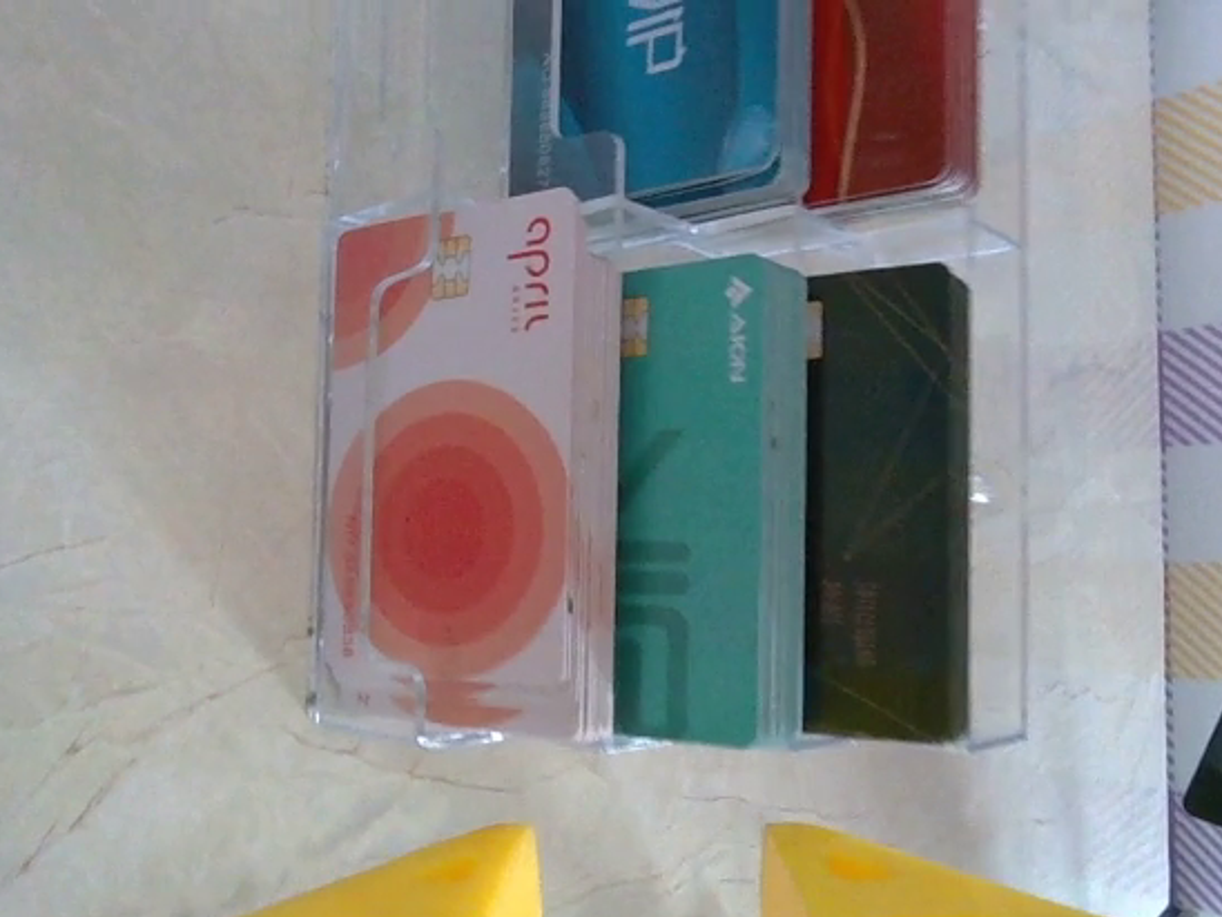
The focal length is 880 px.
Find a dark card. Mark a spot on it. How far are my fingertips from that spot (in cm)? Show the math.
Where the fingertips would meet: pixel (650, 869), depth ≈ 9.3 cm
Dark card: pixel (886, 529), depth ≈ 15.3 cm
Forward = object depth - fingertip depth = 15.3 - 9.3 = 6.0 cm
Right of the fingertips ≈ 4.2 cm
Down from the fingertips ≈ -3.7 cm
Straight-line distance = sqrt(forward^2 + right^2 + down^2) = sqrt(6.0^2 + 4.2^2 + (-3.7)^2) = 8.2 cm
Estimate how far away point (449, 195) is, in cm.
16.9
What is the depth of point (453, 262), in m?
0.156
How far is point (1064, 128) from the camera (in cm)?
48.1
